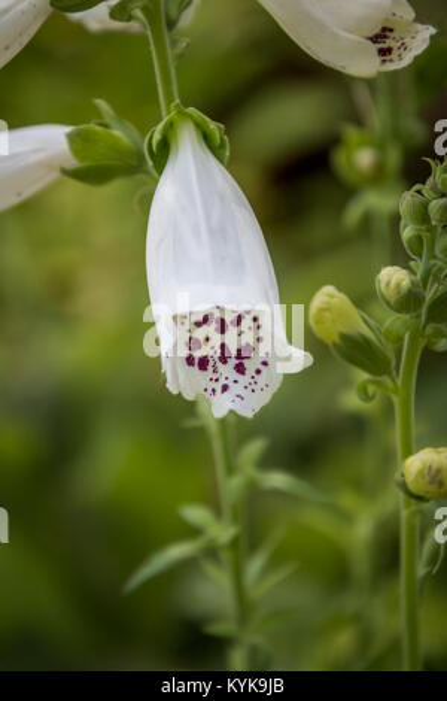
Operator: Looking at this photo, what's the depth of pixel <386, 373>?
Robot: 25.5 cm.
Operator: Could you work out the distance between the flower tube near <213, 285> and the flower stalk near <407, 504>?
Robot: Best guess: 5.3 cm.
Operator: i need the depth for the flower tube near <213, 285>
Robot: It's roughly 23.8 cm from the lens.
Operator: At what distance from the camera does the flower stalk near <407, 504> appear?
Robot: It's roughly 25.4 cm from the lens.
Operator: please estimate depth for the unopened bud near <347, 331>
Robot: Around 25.5 cm.
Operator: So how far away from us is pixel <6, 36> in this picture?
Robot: It's 26.3 cm away.
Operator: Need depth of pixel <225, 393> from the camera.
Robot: Approximately 24.6 cm.
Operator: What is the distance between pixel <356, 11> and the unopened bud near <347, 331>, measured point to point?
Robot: That's roughly 5.7 cm.
